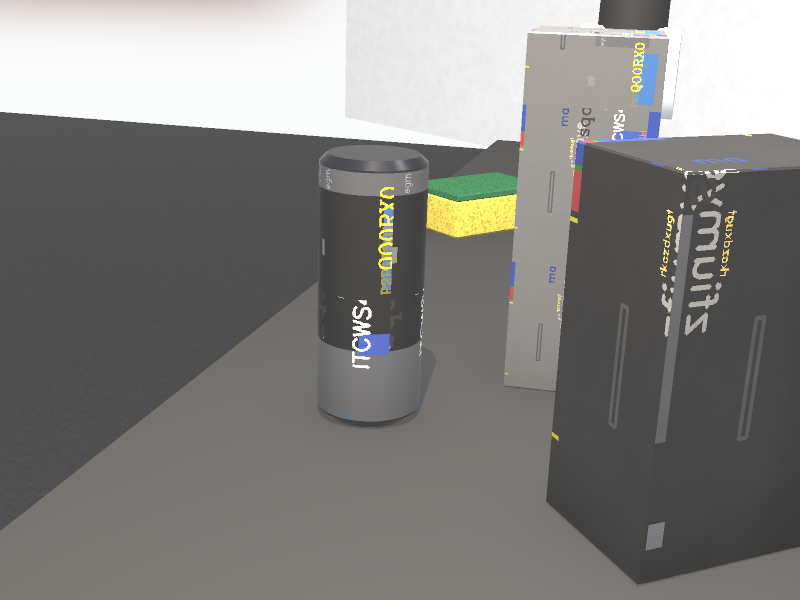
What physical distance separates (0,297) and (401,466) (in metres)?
2.426

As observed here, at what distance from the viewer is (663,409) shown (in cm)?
35.9

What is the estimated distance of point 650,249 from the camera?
354 millimetres

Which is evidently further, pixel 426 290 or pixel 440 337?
pixel 426 290

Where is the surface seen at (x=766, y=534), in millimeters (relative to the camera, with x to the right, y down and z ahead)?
(145, 93, 400)

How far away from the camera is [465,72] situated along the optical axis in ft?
17.328

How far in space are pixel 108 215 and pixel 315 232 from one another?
29.68 inches

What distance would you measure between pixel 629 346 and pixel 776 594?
0.358 ft

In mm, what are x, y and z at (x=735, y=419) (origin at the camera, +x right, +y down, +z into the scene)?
(124, 44, 374)

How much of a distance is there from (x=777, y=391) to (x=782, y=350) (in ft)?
0.054

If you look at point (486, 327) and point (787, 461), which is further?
point (486, 327)

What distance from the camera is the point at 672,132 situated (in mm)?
4385

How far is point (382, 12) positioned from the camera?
5699 millimetres

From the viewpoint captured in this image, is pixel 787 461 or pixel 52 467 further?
pixel 52 467

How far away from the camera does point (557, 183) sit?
52.2 cm

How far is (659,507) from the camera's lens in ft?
1.222

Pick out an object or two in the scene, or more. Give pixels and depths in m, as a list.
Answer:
- box (681, 352): 0.354 m

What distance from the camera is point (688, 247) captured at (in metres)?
0.341
